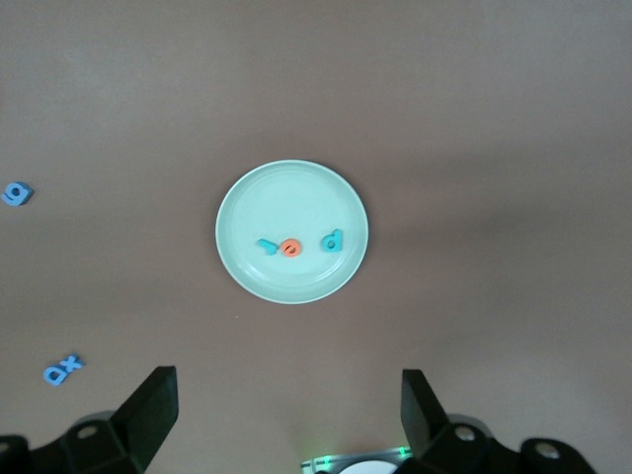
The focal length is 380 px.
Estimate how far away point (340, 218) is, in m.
0.520
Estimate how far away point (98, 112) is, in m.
0.465
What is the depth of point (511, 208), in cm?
52.7
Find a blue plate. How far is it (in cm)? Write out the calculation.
Pixel: (292, 224)
Endpoints: (215, 232), (367, 232)
Size in pixels = 367 - 215 = 152 px
Real size ≈ 19.9 cm
Distance from the camera = focal length * real size / size in pixels = 380 * 19.9 / 152 = 49.7 cm
